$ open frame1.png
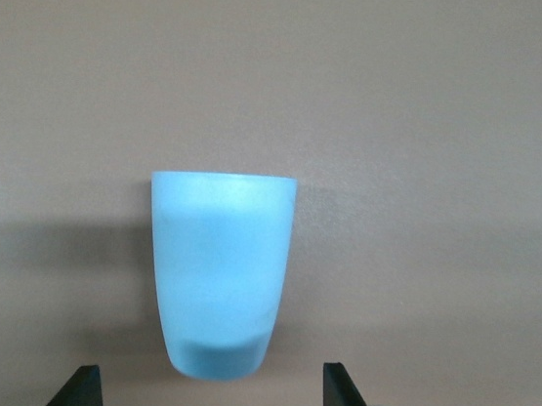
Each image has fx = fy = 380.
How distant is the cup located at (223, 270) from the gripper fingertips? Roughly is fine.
approx. 2 in

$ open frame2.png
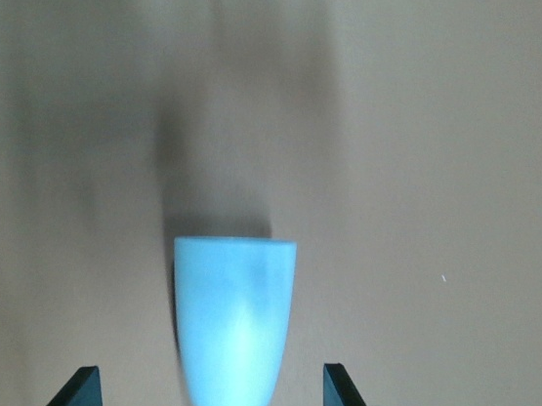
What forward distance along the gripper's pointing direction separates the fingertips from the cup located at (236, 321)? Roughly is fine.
approx. 2 in

